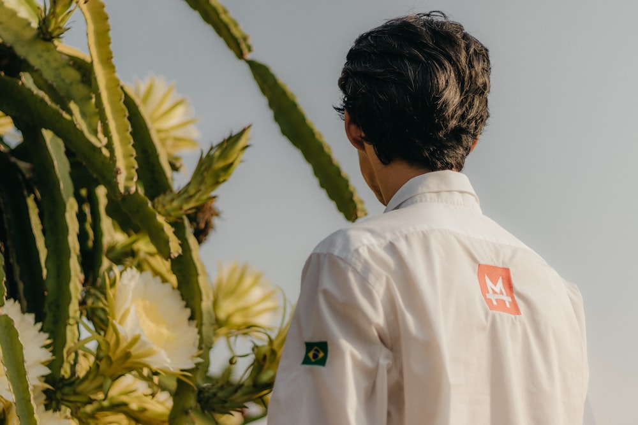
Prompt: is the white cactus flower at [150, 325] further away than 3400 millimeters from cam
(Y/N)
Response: N

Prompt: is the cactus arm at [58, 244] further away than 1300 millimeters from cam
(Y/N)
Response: Y

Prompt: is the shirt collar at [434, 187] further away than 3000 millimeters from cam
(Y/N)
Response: N

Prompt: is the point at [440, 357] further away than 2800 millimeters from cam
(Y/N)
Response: N

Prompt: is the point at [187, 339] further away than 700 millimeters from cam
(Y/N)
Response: Y

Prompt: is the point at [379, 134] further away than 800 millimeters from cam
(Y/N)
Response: Y

